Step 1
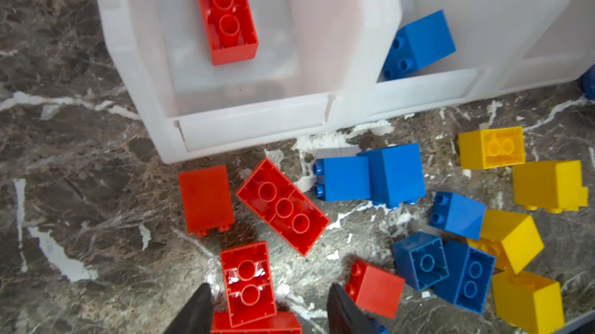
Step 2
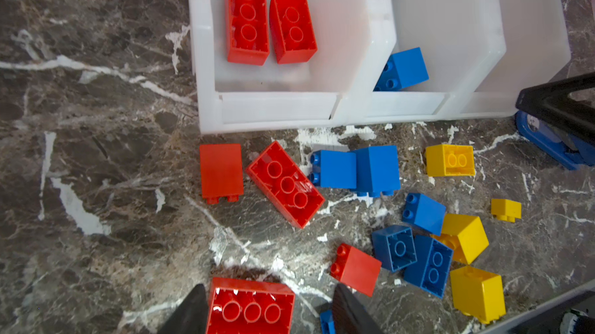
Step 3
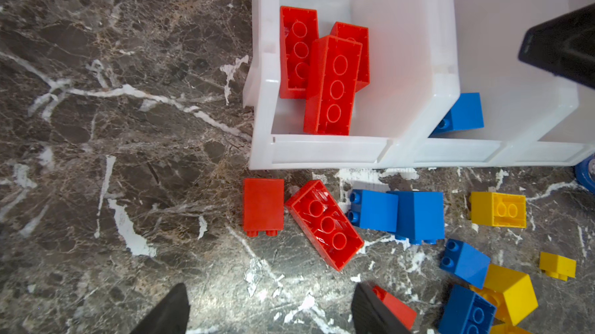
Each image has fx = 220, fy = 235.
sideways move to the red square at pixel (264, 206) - left: 0.2 centimeters
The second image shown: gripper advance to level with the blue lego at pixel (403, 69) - 16.7 centimeters
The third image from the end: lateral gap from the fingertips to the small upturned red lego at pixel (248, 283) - left: 1.3 centimeters
